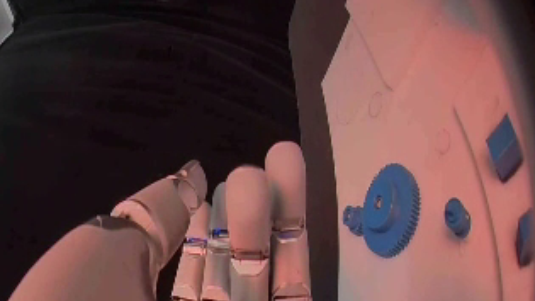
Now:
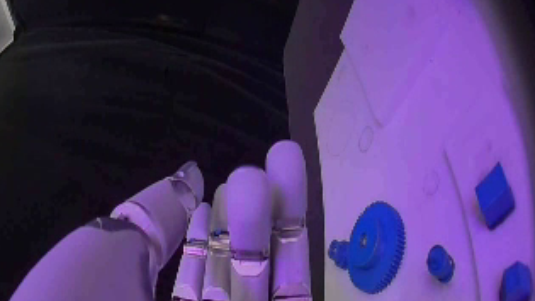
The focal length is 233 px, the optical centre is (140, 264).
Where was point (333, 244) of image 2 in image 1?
[347, 210]
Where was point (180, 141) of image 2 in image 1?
[186, 121]
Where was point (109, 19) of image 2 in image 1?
[109, 4]
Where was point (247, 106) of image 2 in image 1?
[252, 84]
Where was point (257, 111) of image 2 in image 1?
[262, 88]
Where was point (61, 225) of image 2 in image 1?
[69, 210]
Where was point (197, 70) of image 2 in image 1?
[201, 50]
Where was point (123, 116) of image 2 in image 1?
[127, 99]
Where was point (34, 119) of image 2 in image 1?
[38, 108]
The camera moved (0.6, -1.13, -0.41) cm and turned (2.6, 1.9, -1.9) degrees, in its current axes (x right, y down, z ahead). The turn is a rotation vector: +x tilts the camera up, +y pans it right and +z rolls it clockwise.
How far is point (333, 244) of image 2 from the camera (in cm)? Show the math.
In image 1: (347, 210)
Lens distortion: too large to triangulate
Depth by eye ≈ 18.0 cm
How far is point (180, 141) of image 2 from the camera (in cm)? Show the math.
In image 1: (186, 121)
Lens distortion: too large to triangulate
Depth by eye ≈ 73.2 cm
